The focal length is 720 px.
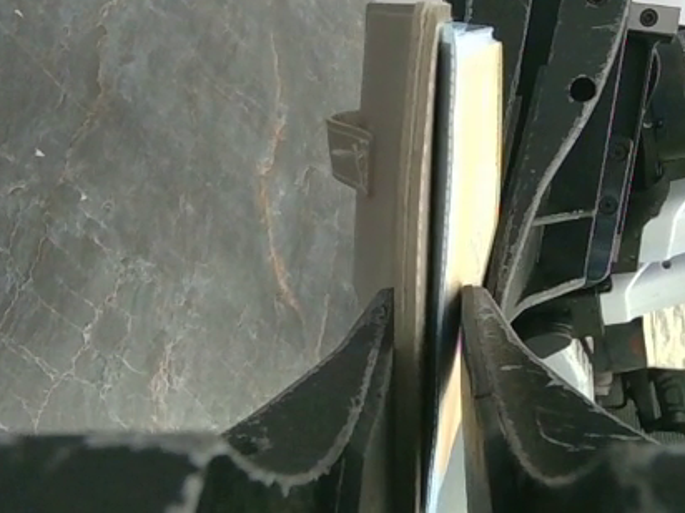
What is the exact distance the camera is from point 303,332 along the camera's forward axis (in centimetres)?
41.6

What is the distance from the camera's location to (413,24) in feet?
0.38

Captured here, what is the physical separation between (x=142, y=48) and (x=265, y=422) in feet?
1.00

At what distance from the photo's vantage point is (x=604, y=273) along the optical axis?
0.24 meters

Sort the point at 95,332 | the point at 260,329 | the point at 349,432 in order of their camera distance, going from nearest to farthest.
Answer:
1. the point at 349,432
2. the point at 95,332
3. the point at 260,329

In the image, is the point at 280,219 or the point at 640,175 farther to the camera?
the point at 280,219

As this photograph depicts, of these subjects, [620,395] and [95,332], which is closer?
[95,332]

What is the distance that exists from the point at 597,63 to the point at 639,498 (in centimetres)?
19.5

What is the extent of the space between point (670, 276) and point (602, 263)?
20.4 cm

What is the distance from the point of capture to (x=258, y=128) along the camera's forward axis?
42.3 cm

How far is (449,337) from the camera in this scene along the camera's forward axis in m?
0.13

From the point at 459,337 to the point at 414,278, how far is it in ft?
0.07

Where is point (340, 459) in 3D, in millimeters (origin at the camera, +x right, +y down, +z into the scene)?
(0, 18, 65)

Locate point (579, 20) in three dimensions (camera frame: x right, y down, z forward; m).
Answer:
(0.072, -0.072, 0.207)

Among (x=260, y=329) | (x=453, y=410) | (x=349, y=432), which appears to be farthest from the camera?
(x=260, y=329)

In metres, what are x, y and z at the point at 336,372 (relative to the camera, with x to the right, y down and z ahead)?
(0.000, 0.015, 0.098)

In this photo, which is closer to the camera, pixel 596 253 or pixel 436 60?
pixel 436 60

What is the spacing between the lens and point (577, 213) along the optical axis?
227mm

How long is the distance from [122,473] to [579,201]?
214 millimetres

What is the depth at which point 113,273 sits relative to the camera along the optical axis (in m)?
0.31

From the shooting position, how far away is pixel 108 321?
0.983 ft

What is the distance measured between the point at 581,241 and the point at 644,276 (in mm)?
206

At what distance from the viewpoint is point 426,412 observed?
0.386 feet
